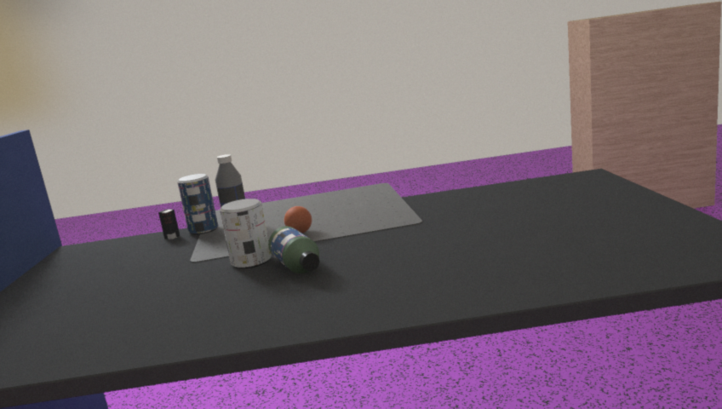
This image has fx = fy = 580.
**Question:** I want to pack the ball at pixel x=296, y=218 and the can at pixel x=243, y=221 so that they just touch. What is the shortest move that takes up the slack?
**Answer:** Approx. 8.4 centimeters.

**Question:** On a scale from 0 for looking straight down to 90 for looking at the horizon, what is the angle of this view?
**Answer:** Approx. 75 degrees.

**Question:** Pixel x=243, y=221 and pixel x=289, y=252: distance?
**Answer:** Approx. 11.4 centimeters.

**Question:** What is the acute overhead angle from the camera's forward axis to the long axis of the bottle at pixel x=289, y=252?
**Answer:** Approx. 24 degrees.

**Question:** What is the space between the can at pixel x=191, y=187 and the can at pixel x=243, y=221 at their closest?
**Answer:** Approx. 21.0 centimeters.

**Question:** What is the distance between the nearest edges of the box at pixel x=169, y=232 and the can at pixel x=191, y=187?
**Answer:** Approx. 1.9 centimeters.

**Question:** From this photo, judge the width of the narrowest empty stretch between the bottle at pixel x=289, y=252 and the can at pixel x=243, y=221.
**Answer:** Approx. 0.9 centimeters.

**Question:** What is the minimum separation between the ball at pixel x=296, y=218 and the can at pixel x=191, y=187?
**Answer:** Approx. 19.2 centimeters.

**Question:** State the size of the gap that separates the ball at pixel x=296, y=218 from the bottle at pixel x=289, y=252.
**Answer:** Approx. 9.4 centimeters.

